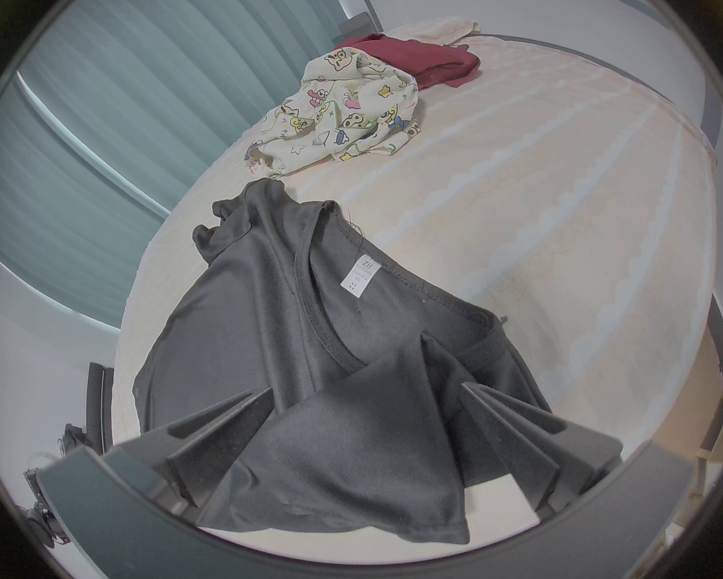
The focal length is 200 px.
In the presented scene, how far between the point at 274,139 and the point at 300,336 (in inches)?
13.36

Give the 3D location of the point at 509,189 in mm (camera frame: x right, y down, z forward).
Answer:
(124, -84, 138)

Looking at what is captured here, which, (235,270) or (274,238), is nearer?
(274,238)

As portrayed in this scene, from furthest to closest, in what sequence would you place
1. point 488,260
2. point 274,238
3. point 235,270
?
point 235,270 → point 274,238 → point 488,260

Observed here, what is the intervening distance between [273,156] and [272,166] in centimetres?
1.9

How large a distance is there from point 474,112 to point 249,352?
0.388 metres

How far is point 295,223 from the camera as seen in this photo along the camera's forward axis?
0.672 ft

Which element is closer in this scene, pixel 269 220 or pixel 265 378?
pixel 265 378

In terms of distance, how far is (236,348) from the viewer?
0.185 metres

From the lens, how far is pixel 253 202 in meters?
0.213

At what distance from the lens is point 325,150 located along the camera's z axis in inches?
9.42

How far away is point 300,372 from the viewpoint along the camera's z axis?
148 millimetres

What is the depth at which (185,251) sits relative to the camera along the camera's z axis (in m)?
0.402

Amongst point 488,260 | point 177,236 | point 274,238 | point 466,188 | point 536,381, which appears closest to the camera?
point 536,381

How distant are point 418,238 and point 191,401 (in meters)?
0.315

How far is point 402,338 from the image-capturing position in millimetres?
127

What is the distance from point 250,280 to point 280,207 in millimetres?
93

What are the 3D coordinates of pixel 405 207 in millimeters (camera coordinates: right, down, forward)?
(39, -72, 172)

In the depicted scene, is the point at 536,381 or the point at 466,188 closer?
the point at 536,381

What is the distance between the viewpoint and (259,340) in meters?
0.175

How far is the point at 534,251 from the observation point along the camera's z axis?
114 millimetres

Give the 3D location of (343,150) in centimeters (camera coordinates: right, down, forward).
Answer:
(-2.3, -17.7, 23.1)

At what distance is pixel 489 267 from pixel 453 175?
101mm
